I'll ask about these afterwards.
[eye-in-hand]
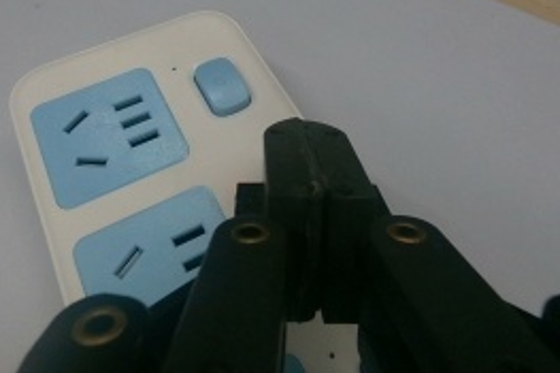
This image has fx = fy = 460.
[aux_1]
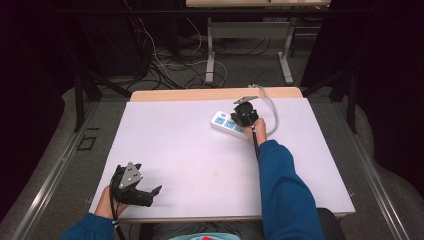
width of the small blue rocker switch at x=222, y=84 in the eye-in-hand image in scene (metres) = 0.012
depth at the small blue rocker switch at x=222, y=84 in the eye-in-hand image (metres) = 0.127
